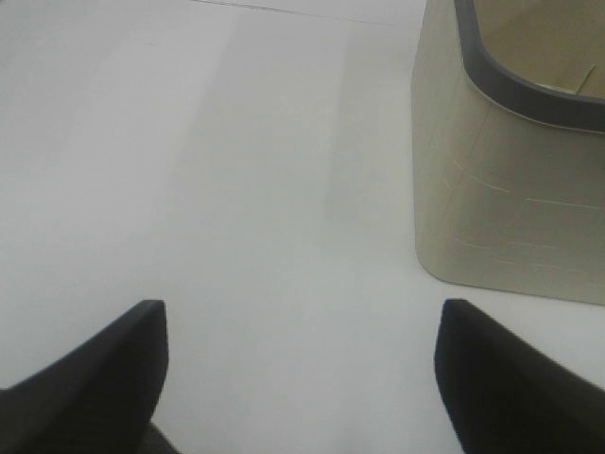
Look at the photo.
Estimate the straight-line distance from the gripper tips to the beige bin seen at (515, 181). 22.7 cm
